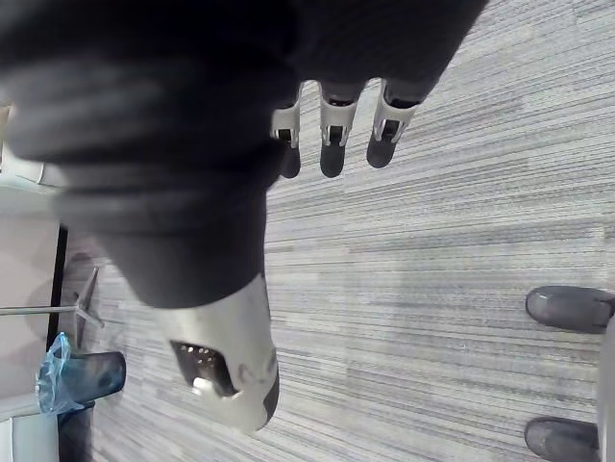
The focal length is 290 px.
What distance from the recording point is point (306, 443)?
68.2 centimetres

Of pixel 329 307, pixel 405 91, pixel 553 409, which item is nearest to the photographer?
pixel 405 91

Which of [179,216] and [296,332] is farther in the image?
[296,332]

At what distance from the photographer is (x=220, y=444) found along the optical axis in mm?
856

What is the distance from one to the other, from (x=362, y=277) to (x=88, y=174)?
0.635 m

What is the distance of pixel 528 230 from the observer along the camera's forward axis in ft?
1.595

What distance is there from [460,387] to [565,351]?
0.170 meters

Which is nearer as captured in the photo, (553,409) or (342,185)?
(553,409)

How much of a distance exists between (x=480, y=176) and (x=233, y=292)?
1.979ft

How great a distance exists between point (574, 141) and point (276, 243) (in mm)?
650

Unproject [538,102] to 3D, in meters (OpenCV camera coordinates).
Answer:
(0.413, -0.240, 0.498)

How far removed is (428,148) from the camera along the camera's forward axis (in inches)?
23.52

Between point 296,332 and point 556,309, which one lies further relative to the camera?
point 296,332

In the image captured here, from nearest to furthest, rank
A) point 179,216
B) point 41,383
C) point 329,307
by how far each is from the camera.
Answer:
point 179,216 → point 329,307 → point 41,383

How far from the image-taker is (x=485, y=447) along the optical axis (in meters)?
0.485

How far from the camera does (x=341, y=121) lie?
0.143 m

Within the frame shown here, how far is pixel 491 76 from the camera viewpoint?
1.789ft

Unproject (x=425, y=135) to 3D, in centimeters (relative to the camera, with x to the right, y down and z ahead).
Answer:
(26.1, -22.1, 60.4)

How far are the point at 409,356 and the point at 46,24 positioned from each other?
64.4 centimetres

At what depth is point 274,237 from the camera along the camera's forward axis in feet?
2.742

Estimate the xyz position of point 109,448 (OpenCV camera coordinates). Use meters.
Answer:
(-0.866, 0.939, 1.300)

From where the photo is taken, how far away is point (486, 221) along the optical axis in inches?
20.56
